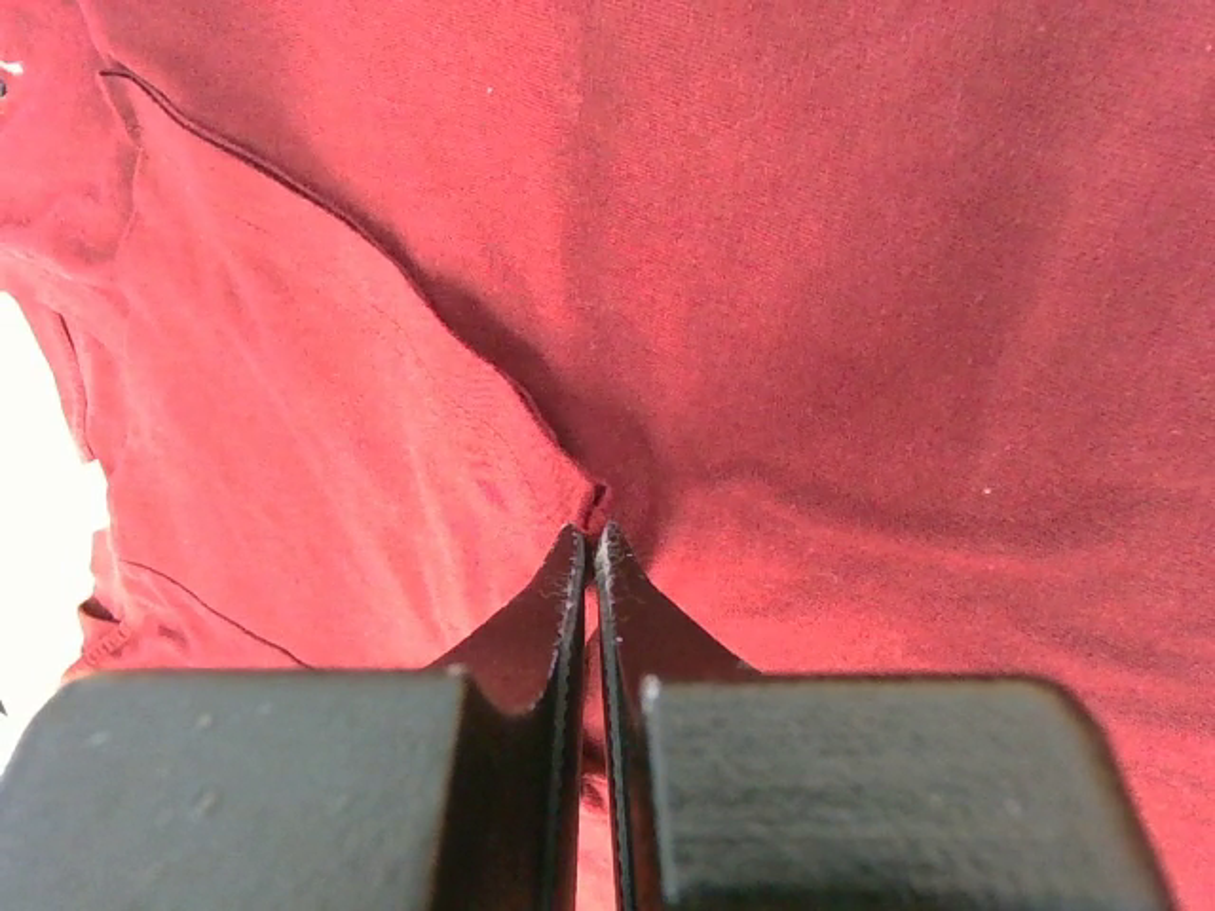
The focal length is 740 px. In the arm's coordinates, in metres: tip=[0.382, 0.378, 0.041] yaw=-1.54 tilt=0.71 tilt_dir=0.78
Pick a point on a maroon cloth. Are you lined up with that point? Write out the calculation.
Maroon cloth: pixel (824, 295)
Going straight down, the gripper lands at: (640, 514)
Error right in the image ≈ 0.036 m
Error up in the image ≈ 0.052 m
Image right, in the arm's axes = (cos(yaw), sin(yaw)) = (cos(-1.54), sin(-1.54)) = (0.031, -1.000)
Image up, in the arm's axes = (-sin(yaw), cos(yaw)) = (1.000, 0.031)
Move = error right × image right + error up × image up = 0.036 × (0.031, -1.000) + 0.052 × (1.000, 0.031) = (0.053, -0.034) m
Target = tip + move = (0.382, 0.378) + (0.053, -0.034) = (0.435, 0.344) m
Distance to move = √(0.053² + (-0.034)²) = 0.063 m
Lined up (within 0.02 m)? 0.063 ≥ 0.02, so no
